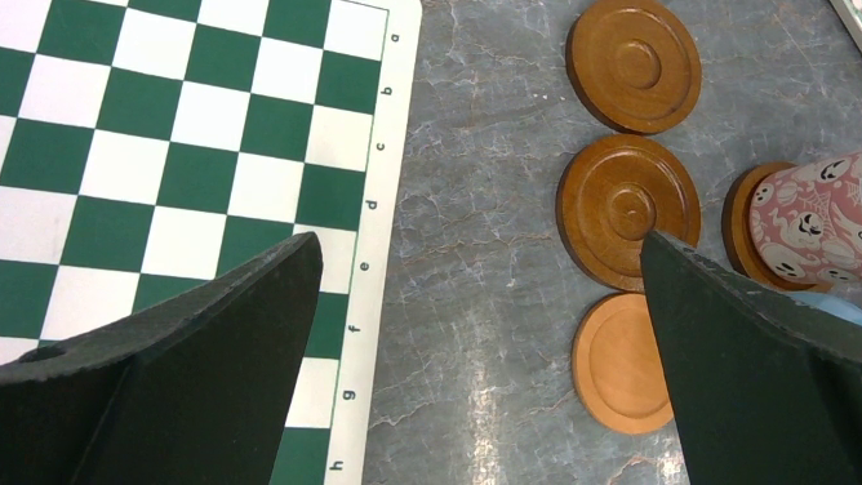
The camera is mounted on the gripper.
Question: Quick check: is the brown coaster at (632, 53) more than 7 inches wide? Yes or no?
Answer: No

Question: hey, quick one: which side does the brown coaster at (632, 53) need to scoot toward to be centred horizontally in the picture?
Answer: Left

